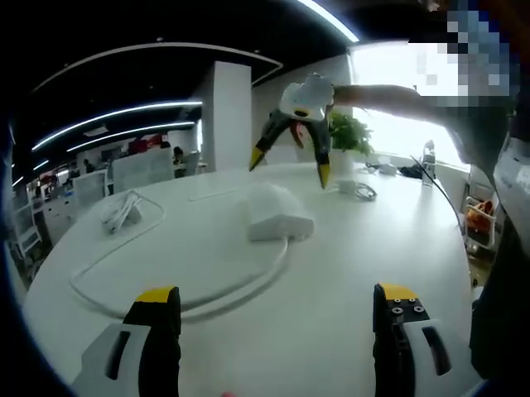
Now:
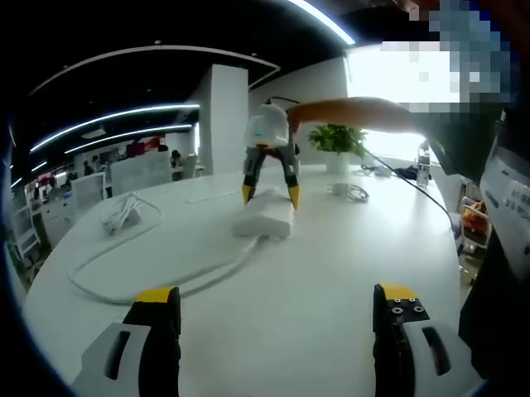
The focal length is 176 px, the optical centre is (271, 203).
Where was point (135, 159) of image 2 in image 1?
[137, 156]
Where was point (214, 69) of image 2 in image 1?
[217, 66]
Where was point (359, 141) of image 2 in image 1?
[364, 138]
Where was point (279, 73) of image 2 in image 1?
[282, 70]
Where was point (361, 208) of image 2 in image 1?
[368, 206]
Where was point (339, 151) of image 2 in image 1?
[344, 149]
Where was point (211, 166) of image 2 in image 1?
[214, 163]
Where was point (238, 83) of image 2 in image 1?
[241, 80]
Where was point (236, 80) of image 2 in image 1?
[239, 77]
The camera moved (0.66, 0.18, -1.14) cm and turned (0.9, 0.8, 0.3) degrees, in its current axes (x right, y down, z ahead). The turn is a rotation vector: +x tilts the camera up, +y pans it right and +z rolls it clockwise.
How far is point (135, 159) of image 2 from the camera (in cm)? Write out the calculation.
Match in image 1: (137, 156)
Lens distortion: too large to triangulate
Estimated depth: about 98.1 cm
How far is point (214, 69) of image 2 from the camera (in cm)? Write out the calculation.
Match in image 1: (217, 66)
Lens distortion: too large to triangulate
Estimated depth: about 227.4 cm
